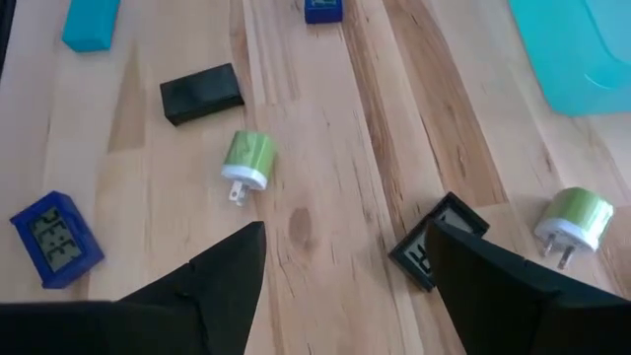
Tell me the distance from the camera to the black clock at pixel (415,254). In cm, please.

21.1 centimetres

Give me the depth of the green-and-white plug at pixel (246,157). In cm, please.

22.2 centimetres

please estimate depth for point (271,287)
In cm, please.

22.0 centimetres

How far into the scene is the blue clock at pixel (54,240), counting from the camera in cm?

22.4 centimetres

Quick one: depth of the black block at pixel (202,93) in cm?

25.9 centimetres

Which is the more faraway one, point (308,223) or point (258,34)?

point (258,34)

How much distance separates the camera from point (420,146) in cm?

25.1 centimetres

